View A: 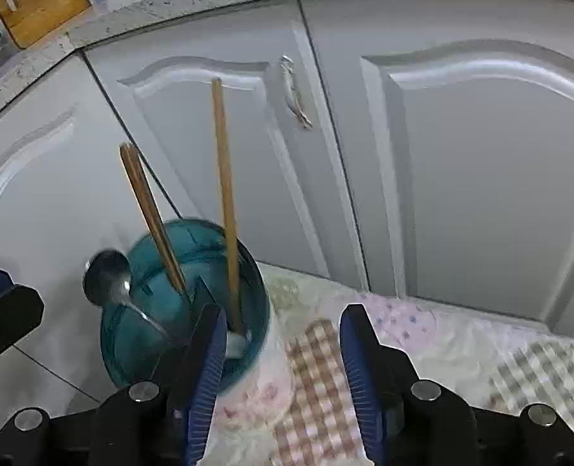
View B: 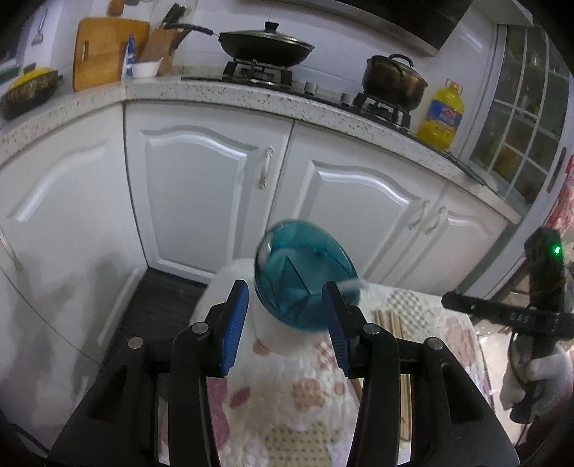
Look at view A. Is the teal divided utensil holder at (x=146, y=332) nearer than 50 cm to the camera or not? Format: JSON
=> {"estimate": true}
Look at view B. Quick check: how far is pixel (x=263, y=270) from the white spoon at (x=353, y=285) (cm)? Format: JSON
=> {"estimate_cm": 10.4}
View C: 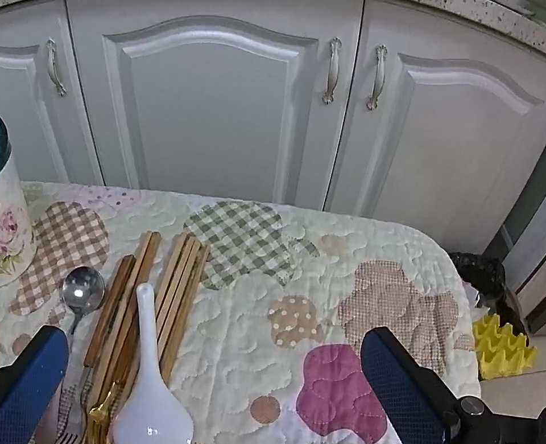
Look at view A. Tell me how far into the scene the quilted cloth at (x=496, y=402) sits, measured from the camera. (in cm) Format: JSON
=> {"estimate_cm": 25.0}
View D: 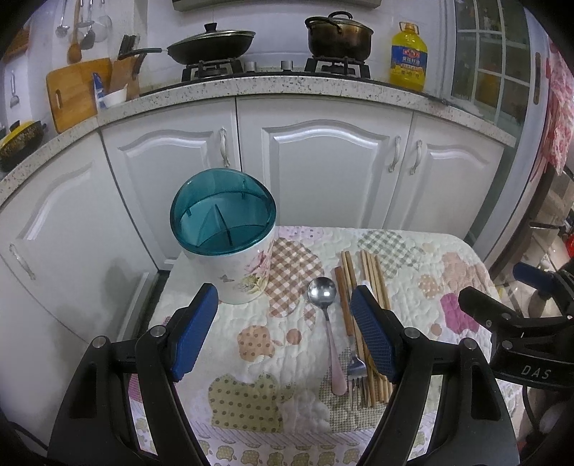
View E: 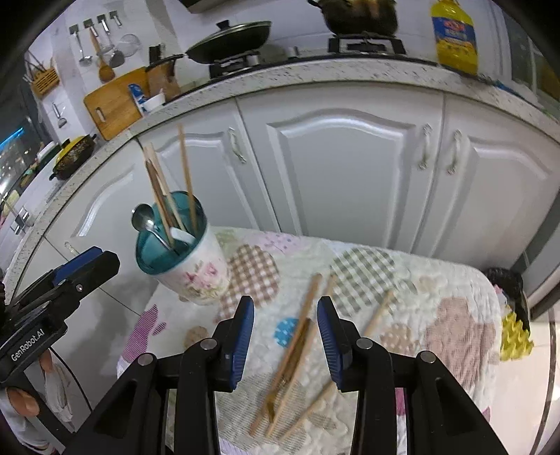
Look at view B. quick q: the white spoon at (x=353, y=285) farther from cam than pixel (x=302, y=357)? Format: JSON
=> {"estimate": false}
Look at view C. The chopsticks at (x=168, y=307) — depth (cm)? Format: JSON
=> {"estimate_cm": 27.2}
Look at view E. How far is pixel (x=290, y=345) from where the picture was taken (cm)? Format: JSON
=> {"estimate_cm": 25.4}
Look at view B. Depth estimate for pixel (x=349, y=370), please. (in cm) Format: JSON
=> {"estimate_cm": 6.1}
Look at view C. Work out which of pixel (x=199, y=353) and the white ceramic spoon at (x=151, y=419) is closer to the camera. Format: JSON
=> {"estimate": "white ceramic spoon at (x=151, y=419)"}
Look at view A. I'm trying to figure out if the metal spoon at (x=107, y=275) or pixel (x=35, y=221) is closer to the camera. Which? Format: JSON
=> {"estimate": "metal spoon at (x=107, y=275)"}
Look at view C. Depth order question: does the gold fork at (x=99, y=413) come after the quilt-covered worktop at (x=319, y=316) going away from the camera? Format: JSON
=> {"estimate": false}
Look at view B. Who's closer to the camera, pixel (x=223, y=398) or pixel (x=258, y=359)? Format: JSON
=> {"estimate": "pixel (x=223, y=398)"}
